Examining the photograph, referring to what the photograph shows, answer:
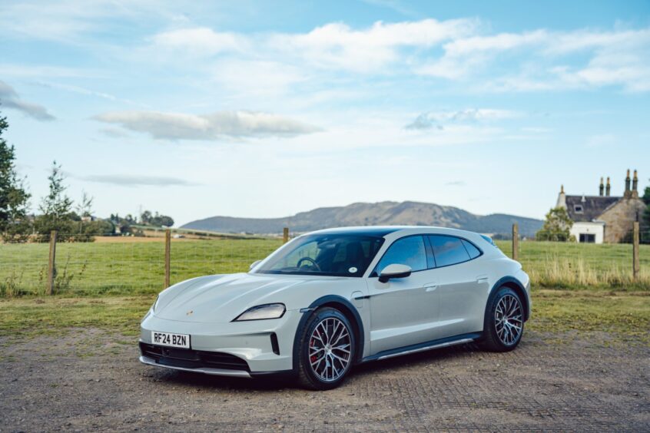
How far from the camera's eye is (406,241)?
303 inches

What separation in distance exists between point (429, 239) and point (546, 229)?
2831 inches

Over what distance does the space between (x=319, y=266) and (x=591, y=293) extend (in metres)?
11.5

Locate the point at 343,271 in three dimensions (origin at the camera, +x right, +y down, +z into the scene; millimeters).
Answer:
(193, 563, 7133)

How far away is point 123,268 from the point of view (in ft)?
66.7

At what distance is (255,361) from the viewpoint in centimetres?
604

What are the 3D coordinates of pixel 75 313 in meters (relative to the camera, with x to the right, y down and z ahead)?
(-4.57, 1.78, 12.77)

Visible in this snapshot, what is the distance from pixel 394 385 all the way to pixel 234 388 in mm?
1514

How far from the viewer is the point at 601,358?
812cm

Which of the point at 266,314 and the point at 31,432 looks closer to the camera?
the point at 31,432

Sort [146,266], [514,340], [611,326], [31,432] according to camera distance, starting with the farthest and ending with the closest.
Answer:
[146,266], [611,326], [514,340], [31,432]

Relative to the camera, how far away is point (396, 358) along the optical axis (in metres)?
8.22

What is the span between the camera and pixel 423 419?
533 centimetres

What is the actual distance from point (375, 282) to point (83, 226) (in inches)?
1568

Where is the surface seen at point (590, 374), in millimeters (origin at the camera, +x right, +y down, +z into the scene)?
(2726, 1621, 7152)

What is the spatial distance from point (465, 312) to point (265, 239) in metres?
23.6

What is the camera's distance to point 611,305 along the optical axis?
14.4m

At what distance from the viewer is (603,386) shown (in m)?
6.57

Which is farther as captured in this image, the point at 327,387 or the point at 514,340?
the point at 514,340

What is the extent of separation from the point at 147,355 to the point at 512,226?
12740mm

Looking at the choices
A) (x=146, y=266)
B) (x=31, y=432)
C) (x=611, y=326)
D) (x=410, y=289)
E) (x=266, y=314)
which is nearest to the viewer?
(x=31, y=432)

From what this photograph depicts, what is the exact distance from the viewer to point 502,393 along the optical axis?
627cm

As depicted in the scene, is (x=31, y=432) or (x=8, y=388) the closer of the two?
(x=31, y=432)
